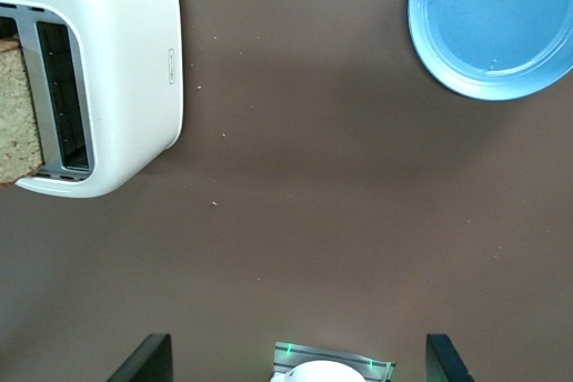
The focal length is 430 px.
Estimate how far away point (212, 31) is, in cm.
48.5
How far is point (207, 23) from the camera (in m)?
0.482
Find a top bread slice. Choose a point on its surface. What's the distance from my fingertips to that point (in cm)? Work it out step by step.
Where the fingertips would meet: pixel (301, 342), depth ≈ 16.4 cm
Top bread slice: pixel (4, 141), depth ≈ 34.5 cm
Ahead = object depth − fingertip depth = 34.5 − 16.4 = 18.1 cm
Right of the fingertips ≈ -25.1 cm
Down from the fingertips ≈ -9.3 cm
Straight-line distance = √(ahead² + right² + down²) = √(18.1² + (-25.1)² + (-9.3)²) = 32.3 cm
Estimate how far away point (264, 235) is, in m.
0.602
